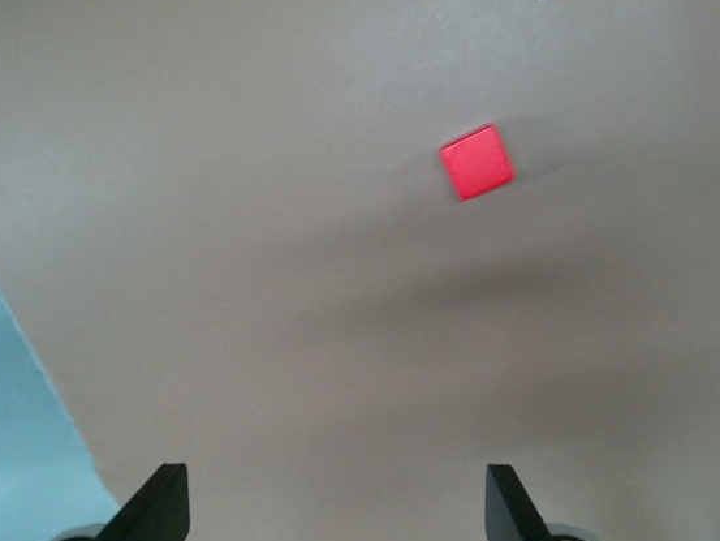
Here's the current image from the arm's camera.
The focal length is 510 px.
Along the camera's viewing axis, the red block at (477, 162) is 42 cm out.
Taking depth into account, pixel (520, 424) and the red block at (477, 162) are 29 cm apart.
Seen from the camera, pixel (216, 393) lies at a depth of 60 cm.
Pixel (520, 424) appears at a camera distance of 54 cm.
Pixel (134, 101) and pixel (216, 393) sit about 33 cm from each other.
